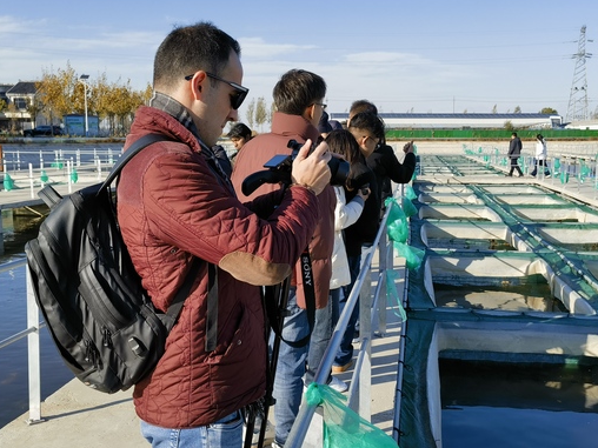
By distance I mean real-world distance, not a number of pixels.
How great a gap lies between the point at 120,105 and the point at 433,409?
70126 millimetres

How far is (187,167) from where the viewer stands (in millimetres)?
1546

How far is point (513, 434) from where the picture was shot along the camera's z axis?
181 inches

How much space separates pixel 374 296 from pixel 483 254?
4725 mm

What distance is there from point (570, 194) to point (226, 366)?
17.2 metres

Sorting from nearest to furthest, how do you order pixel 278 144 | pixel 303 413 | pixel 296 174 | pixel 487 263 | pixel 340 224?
pixel 303 413
pixel 296 174
pixel 278 144
pixel 340 224
pixel 487 263

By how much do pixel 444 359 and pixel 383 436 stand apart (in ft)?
13.0

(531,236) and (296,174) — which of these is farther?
(531,236)

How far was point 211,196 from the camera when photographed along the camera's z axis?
5.10ft

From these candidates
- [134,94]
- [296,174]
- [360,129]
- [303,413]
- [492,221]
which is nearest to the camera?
[303,413]

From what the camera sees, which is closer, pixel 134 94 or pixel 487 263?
pixel 487 263

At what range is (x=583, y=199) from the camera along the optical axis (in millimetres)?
16054

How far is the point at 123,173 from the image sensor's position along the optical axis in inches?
64.1

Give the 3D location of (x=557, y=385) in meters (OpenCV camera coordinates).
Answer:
(2.18, 1.36, 5.38)

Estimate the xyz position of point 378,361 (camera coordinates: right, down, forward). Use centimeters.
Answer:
(56, 97, 457)

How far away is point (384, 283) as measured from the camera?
4752mm

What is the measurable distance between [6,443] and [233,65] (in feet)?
8.32

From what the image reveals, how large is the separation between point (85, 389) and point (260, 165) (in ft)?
6.64

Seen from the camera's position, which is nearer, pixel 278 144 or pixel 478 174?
pixel 278 144

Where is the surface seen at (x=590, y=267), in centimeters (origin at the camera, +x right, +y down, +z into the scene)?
(387, 58, 849)

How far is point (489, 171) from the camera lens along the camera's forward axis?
26.8 meters

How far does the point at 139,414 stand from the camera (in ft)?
5.70

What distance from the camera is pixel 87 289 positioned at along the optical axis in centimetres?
158
